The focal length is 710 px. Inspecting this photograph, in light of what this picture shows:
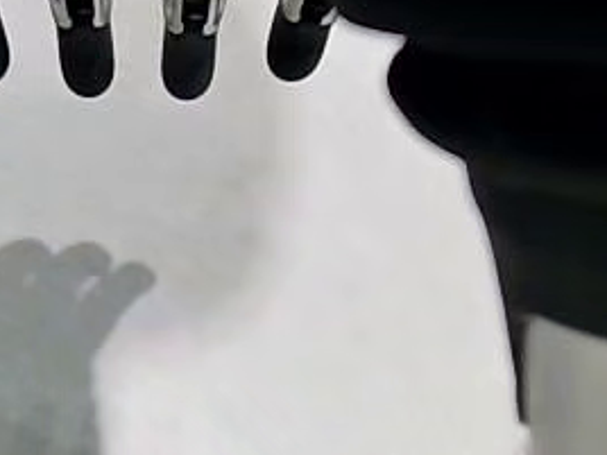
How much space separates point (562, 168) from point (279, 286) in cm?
31.2

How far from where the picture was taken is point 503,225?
8.3 cm

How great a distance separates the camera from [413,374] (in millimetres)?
422

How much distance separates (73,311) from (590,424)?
27.3 cm

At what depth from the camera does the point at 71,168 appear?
32.5 centimetres

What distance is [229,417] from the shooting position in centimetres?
36.0

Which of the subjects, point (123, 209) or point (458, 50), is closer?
point (458, 50)

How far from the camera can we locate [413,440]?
42.0 cm

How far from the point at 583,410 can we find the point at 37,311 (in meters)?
0.273

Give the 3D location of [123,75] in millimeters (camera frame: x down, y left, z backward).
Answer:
(-75, 89, -341)

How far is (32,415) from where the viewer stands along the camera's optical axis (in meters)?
0.309

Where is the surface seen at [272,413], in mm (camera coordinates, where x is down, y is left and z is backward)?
(98, 17, -372)

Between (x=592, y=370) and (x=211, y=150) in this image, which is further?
(x=211, y=150)

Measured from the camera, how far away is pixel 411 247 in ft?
1.394

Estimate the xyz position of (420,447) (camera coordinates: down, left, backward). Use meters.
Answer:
(0.126, -0.064, -0.422)

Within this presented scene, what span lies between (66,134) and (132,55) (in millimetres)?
53

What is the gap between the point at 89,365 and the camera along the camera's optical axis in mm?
324

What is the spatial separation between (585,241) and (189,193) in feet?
0.957

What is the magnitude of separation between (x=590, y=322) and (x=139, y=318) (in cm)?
28.1

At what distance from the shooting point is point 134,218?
339 millimetres
